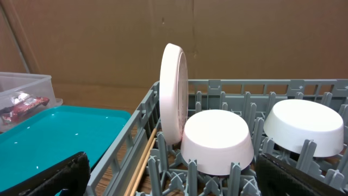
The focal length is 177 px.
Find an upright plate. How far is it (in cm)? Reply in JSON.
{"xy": [174, 93], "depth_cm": 25.1}
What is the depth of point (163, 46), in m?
0.608
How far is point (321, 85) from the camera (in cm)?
39.1
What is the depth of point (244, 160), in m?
0.247
